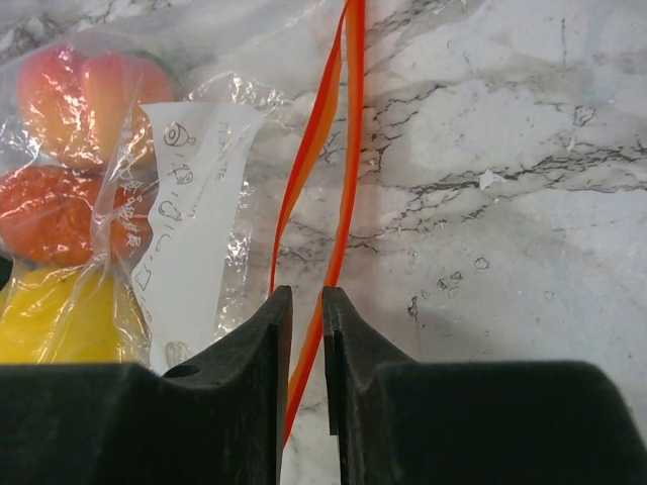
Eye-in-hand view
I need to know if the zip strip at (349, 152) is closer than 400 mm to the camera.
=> Yep.
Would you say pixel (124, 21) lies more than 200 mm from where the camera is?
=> Yep.
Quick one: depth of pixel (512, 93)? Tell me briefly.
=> Roughly 173 mm from the viewpoint.
